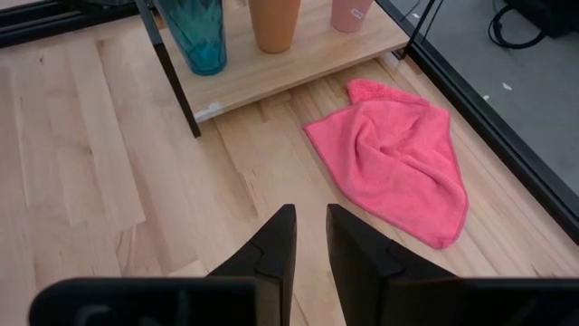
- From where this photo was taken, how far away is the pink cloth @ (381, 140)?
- 17.6in
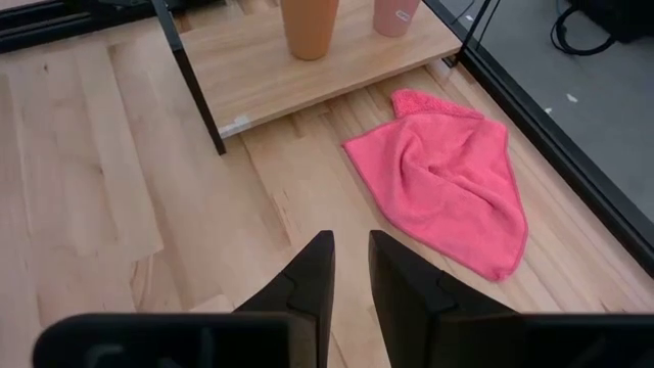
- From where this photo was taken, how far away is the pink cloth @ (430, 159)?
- 17.6in
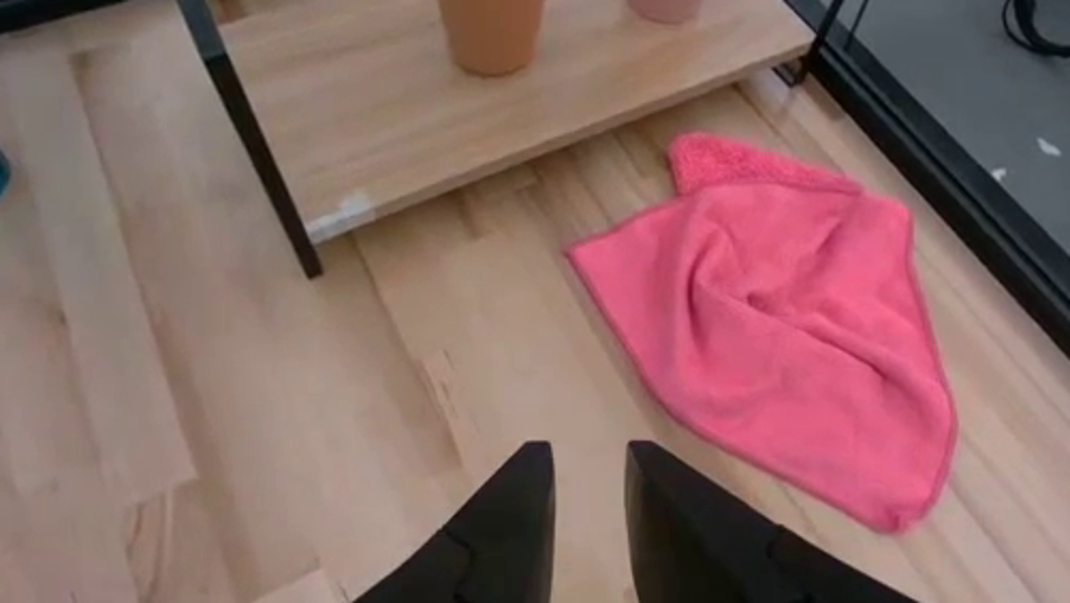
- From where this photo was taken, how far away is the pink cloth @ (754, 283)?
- 17.5in
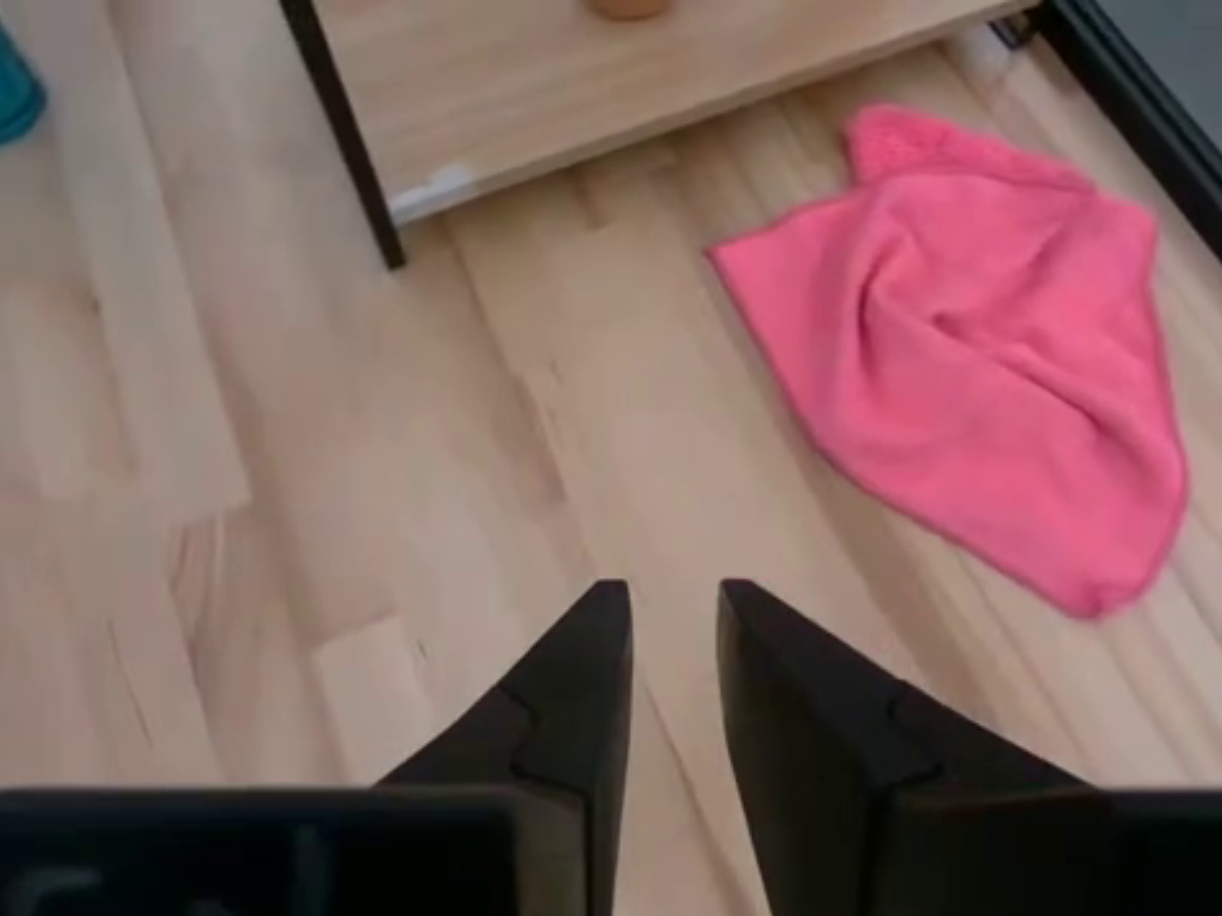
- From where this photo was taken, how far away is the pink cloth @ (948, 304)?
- 16.6in
